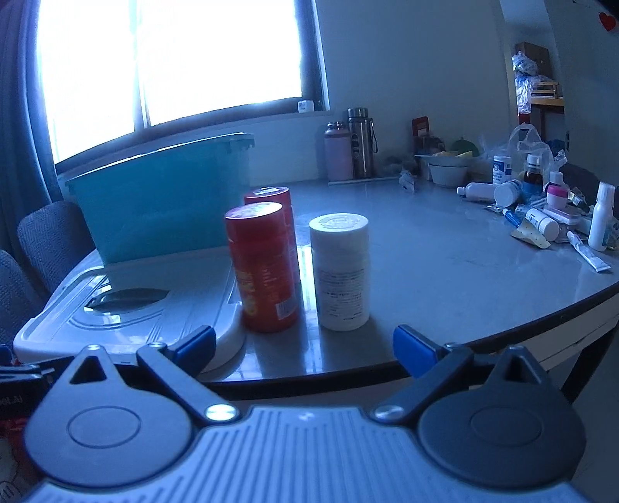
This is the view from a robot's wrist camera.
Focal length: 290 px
Question: Toward the white bottle: must the bin at (x=163, y=194) shift left or right in the frame?
Answer: right

Question: If the bin at (x=163, y=194) stays put, does the bowl at (x=449, y=168) need a nudge closer to the camera or farther from the camera to meet it?
Answer: closer

Question: If the gripper picked up the bowl at (x=449, y=168), would it bring it closer to the camera or farther from the camera to place it at the white bottle?
Answer: closer

Question: Find the bowl at (x=449, y=168) in the image. Is the bin at (x=163, y=194) to the right or left of it?
Answer: left

Question: Which way does the white bottle have to go in the picture to reach the bin at (x=163, y=194)? Up or down?
Answer: up

Question: Does the white bottle have a width above 11 cm?
Answer: nope

